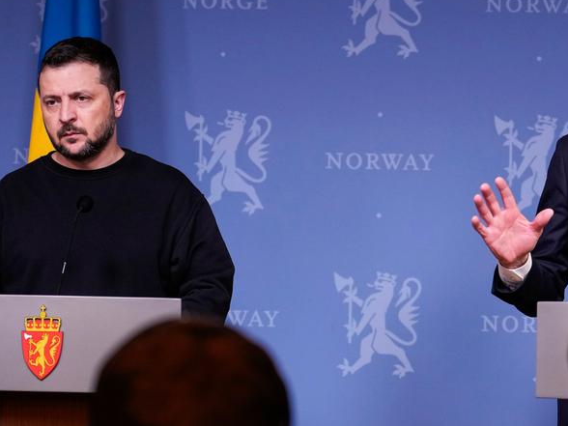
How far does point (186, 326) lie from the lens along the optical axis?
1.44m

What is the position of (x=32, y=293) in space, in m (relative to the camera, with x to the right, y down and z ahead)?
(-0.70, 0.23, 3.81)

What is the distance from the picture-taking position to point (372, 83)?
5.10 metres

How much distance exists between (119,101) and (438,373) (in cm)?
173

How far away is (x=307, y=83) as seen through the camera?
5.13 meters

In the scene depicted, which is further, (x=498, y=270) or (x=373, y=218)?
(x=373, y=218)

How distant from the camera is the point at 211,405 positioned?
137cm

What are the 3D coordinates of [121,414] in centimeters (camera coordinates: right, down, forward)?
(-17, 21, 139)

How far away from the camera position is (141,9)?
206 inches

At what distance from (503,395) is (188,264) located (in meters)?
1.67

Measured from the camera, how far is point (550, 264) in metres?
3.56

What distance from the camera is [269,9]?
5153mm

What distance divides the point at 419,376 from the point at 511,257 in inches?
69.5

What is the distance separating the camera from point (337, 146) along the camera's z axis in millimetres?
5105

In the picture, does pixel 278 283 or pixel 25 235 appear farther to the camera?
pixel 278 283

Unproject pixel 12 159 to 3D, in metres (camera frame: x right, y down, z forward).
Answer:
(-1.05, -0.21, 5.27)

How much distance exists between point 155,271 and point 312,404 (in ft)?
4.74

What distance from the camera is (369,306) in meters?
5.03

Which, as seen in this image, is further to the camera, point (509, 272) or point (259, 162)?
point (259, 162)

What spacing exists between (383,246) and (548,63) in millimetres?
943

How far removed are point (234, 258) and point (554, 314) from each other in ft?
7.96
